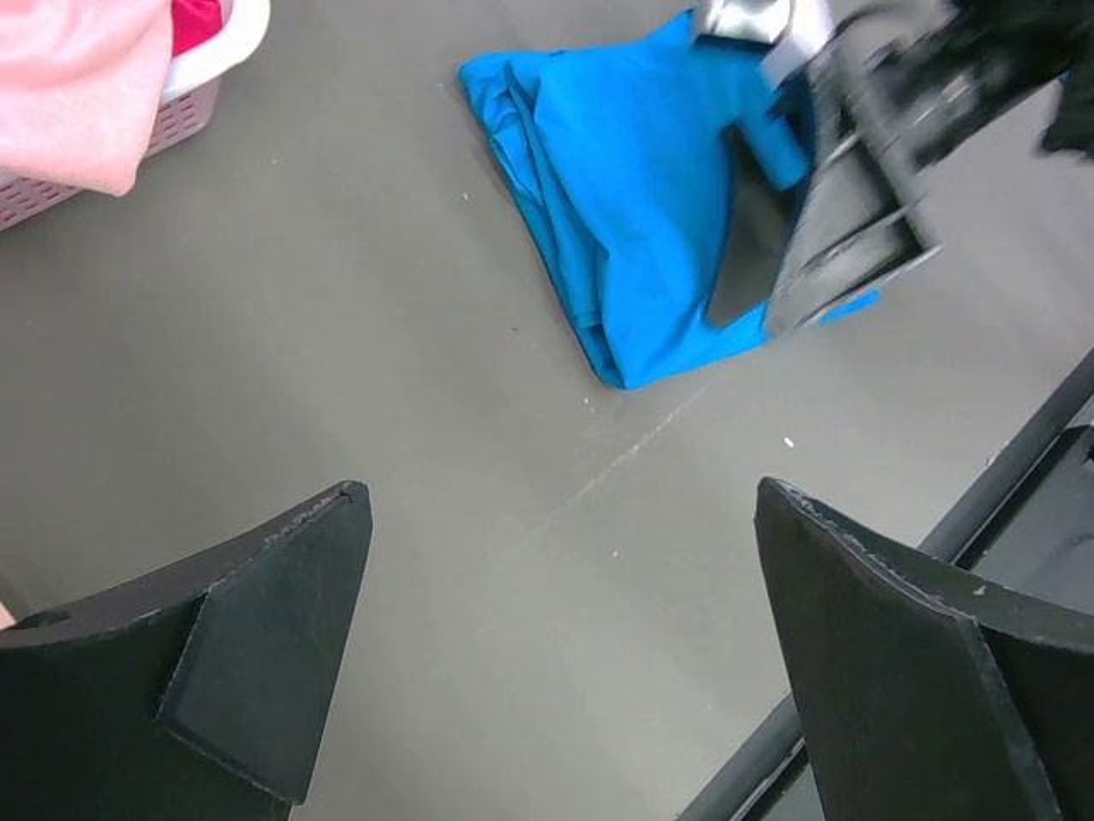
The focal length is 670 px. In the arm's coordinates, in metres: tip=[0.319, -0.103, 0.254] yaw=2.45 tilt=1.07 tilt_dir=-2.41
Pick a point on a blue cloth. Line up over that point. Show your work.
Blue cloth: pixel (609, 146)
Where the gripper would land: (455, 521)
Gap right in the picture ≈ 0.083 m
Gap up in the picture ≈ 0.220 m
Picture right, in the arm's axes = (cos(yaw), sin(yaw)) = (cos(2.45), sin(2.45)) = (-0.770, 0.638)
Picture up, in the arm's axes = (-sin(yaw), cos(yaw)) = (-0.638, -0.770)
Move = gap right × picture right + gap up × picture up = 0.083 × (-0.770, 0.638) + 0.220 × (-0.638, -0.770) = (-0.204, -0.116) m
Target = tip + move = (0.319, -0.103) + (-0.204, -0.116) = (0.115, -0.219) m
Length of the move = √((-0.204)² + (-0.116)²) = 0.235 m
Lined up before moving (within 0.02 m)? 0.235 ≥ 0.02, so no
